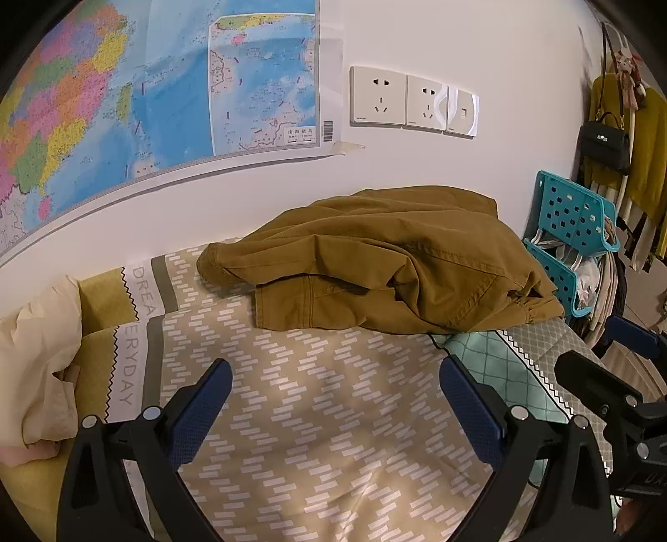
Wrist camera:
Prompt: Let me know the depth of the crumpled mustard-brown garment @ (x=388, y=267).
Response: 23.3 centimetres

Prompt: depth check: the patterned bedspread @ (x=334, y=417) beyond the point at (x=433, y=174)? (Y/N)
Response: N

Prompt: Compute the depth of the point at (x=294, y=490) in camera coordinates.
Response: 13.6 centimetres

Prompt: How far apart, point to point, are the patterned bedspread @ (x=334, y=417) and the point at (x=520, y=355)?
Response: 20.4 centimetres

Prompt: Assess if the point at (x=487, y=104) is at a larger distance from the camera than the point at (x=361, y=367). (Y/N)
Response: Y

